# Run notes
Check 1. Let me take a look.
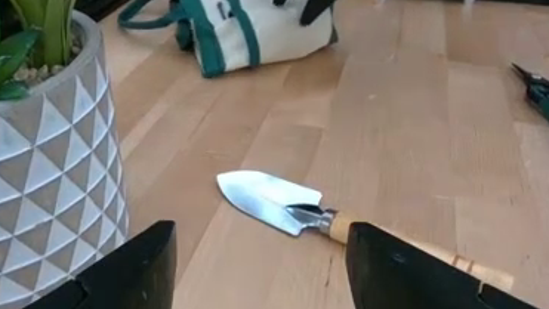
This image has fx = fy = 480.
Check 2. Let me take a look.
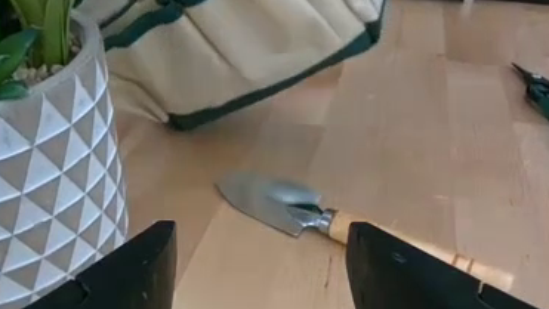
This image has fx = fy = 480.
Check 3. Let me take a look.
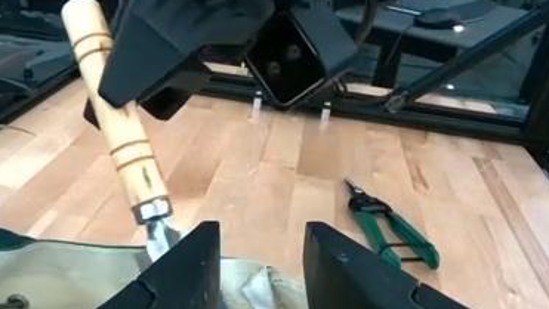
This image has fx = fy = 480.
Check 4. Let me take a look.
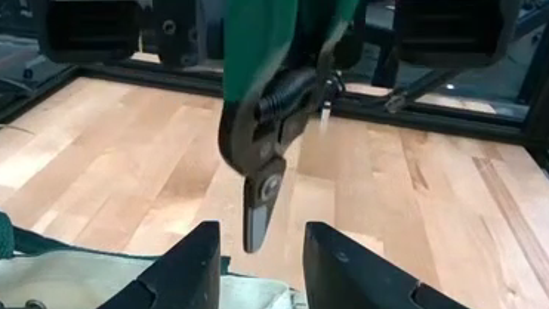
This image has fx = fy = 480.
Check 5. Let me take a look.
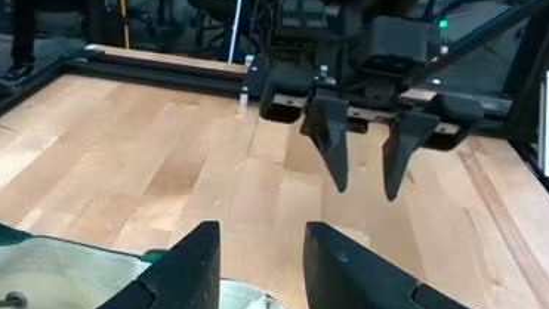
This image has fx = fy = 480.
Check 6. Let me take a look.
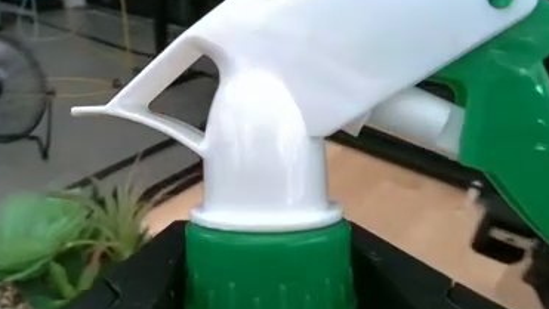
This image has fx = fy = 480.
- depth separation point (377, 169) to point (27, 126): 1380 millimeters.
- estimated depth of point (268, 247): 77 millimeters.
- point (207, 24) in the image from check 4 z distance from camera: 173 millimeters.
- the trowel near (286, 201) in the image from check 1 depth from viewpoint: 304 millimeters.
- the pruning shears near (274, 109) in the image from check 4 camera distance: 130 millimeters.
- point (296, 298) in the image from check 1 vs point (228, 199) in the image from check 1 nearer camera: Point (296, 298) in the image from check 1.
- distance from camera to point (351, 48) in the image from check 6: 80 millimeters.
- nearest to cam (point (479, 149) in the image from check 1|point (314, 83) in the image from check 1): Point (479, 149) in the image from check 1.
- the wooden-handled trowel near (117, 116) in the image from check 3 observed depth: 182 millimeters.
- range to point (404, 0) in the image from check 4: 190 millimeters.
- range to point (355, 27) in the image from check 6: 79 millimeters.
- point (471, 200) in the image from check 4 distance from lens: 603 millimeters.
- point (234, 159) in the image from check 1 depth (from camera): 346 millimeters.
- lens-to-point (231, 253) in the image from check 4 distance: 444 millimeters.
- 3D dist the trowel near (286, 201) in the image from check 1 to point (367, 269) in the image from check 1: 208 millimeters.
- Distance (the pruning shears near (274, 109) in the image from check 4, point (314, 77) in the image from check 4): 18 millimeters.
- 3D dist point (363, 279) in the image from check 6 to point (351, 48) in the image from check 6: 40 millimeters.
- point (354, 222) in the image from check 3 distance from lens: 523 millimeters.
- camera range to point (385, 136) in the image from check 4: 739 millimeters.
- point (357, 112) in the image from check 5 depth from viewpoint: 452 millimeters.
